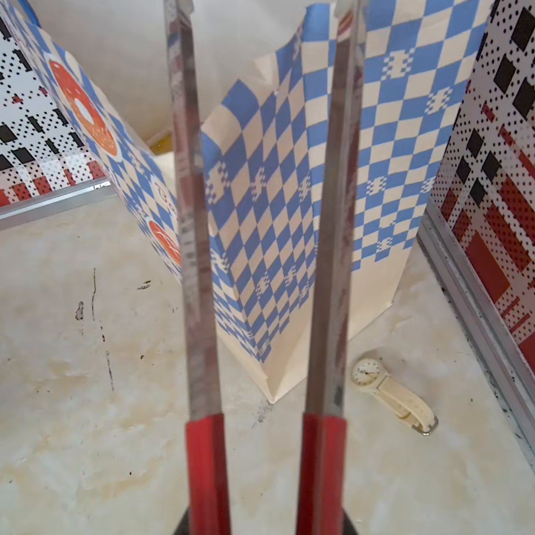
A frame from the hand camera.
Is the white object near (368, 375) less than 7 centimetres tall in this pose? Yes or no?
Yes
